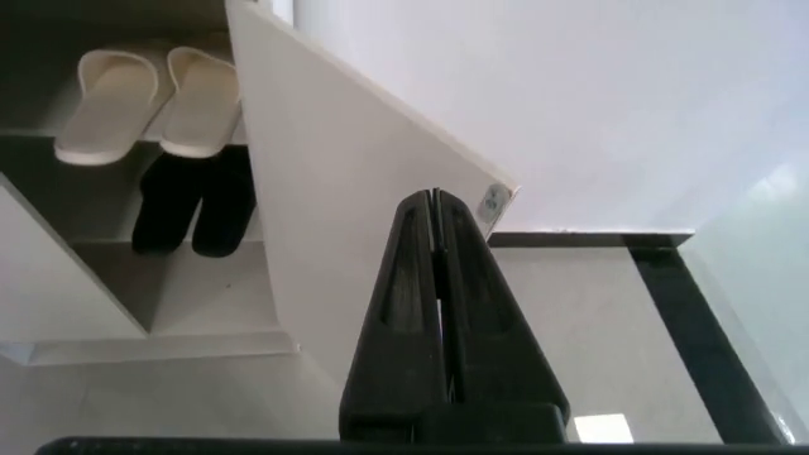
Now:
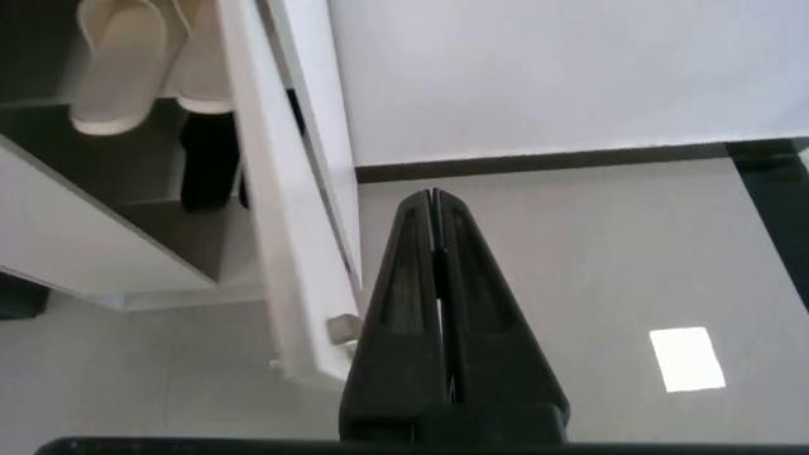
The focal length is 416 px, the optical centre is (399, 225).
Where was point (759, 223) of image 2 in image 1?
[651, 303]
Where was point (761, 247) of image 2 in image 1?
[655, 324]
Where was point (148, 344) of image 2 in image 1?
[51, 403]
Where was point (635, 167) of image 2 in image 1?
[551, 250]
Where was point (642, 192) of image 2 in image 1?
[557, 272]
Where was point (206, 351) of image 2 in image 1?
[120, 412]
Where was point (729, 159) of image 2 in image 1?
[626, 249]
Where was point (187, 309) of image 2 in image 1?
[106, 364]
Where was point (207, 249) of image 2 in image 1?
[142, 299]
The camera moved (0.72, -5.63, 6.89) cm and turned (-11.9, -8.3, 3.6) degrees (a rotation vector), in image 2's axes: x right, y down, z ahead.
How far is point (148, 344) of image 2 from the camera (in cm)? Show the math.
Same point in image 1: (51, 403)
Lens distortion: small
With the camera's turn undone = (51, 403) rotated by (11.9, 8.3, -3.6) degrees = (167, 312)
Disparity in y = 312 − 344 = -32 px
Pixels from centre = 312 − 225 = 87 px
Depth = (focal length × move down − pixels from centre × move ahead) ÷ disparity = (416 × (-5.63) − 87 × 6.89) ÷ (-32) = (-2342.08 − 599.43) ÷ (-32) = -2941.51 ÷ (-32) = 91.9 cm
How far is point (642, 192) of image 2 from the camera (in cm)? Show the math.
Same point in image 1: (557, 272)
Lens distortion: small
With the camera's turn undone = (557, 272) rotated by (11.9, 8.3, -3.6) degrees = (631, 173)
Disparity in y = 173 − 192 = -19 px
Pixels from centre = 173 − 225 = -52 px
Depth = (focal length × move down − pixels from centre × move ahead) ÷ disparity = (416 × (-5.63) − (-52) × 6.89) ÷ (-19) = (-2342.08 − (-358.28)) ÷ (-19) = -1983.8 ÷ (-19) = 104.4 cm
